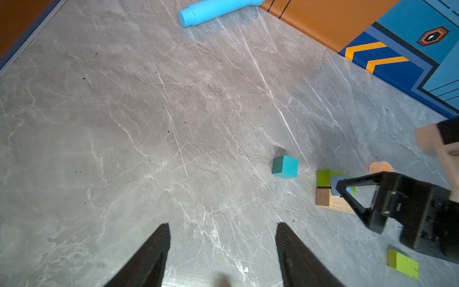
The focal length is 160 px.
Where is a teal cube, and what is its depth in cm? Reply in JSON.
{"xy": [284, 163], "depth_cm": 27.0}
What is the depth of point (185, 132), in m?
0.27
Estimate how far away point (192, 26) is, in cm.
32.4
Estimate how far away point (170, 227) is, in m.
0.23
